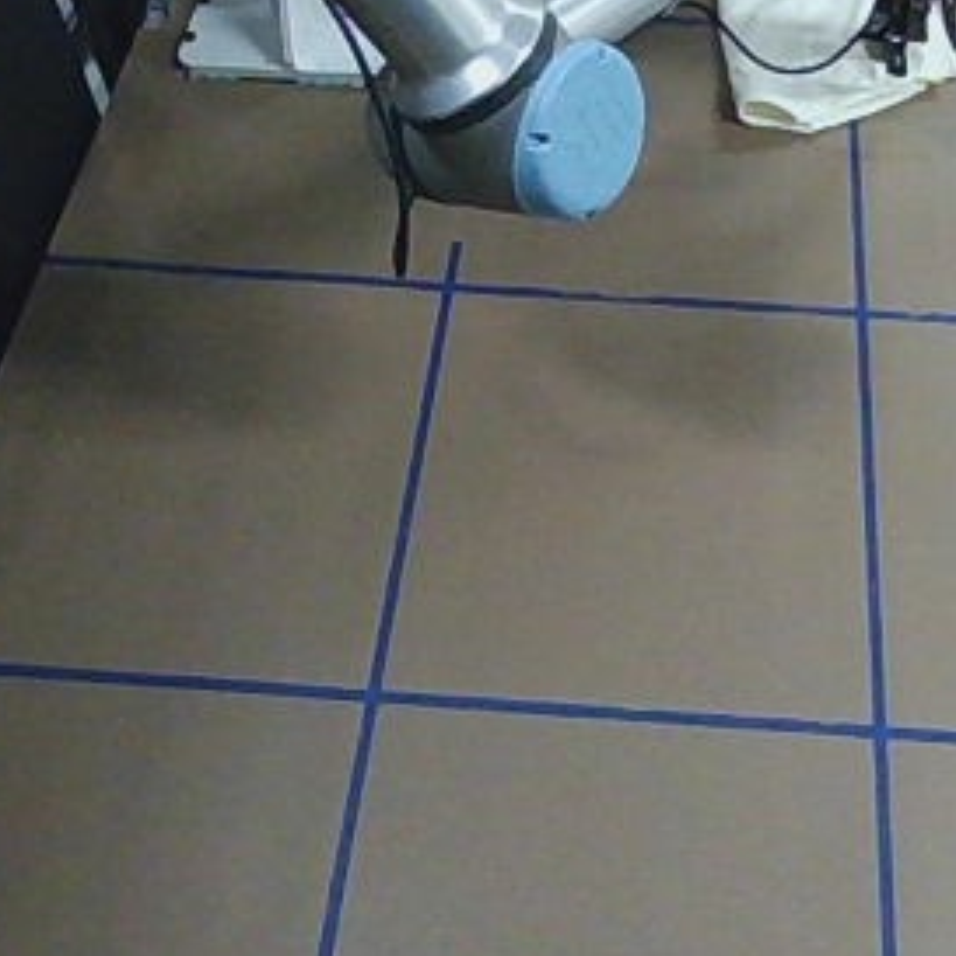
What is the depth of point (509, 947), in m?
0.916
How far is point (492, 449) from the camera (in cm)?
114.8
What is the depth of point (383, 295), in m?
1.241
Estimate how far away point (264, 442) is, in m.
1.150
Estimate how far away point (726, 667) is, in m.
1.032
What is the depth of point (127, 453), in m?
1.146
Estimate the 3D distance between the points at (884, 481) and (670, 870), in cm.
37.6
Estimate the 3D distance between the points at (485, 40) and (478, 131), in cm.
5.6
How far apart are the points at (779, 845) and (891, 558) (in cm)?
25.5
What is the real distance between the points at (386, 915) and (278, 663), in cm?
21.4
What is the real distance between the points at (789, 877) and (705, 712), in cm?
13.3
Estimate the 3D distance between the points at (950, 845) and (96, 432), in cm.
79.4
